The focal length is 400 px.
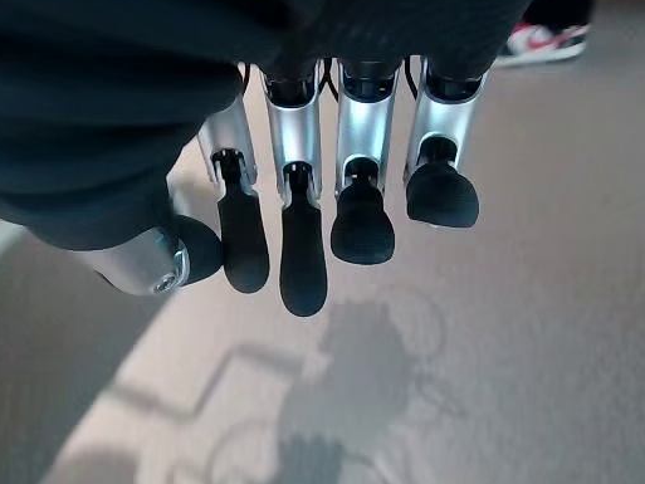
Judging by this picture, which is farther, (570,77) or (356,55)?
(570,77)

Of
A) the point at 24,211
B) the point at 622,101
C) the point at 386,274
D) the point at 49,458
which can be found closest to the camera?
the point at 24,211

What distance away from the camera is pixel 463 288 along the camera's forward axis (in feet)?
1.54

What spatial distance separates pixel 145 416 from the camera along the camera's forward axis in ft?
1.23

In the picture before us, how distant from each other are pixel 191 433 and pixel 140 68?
0.40m

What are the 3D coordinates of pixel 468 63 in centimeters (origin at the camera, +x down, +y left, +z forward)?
(-4.3, -3.5, 9.9)

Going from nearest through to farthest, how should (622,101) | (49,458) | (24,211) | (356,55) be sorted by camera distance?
(24,211), (356,55), (49,458), (622,101)

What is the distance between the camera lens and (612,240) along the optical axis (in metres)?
0.49

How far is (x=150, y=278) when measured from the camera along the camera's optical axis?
9.4cm

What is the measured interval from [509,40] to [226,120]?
0.62 metres

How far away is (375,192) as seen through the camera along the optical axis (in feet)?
0.44

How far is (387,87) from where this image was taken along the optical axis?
0.422ft

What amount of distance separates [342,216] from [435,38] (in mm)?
57

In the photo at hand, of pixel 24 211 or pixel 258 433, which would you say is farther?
pixel 258 433

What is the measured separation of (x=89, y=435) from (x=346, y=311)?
284mm

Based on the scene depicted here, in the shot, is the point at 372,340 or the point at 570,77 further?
the point at 570,77

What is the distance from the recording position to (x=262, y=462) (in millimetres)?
379

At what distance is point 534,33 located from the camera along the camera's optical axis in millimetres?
617

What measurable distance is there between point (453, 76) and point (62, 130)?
9.2cm

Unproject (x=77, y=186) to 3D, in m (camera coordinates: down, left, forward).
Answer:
(-0.009, 0.039, 0.063)

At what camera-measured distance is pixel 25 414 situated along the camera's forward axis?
14.56 inches

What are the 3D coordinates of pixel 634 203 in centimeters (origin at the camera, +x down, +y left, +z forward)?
(-4.8, -39.3, 51.2)

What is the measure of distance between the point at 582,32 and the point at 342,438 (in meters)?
0.67
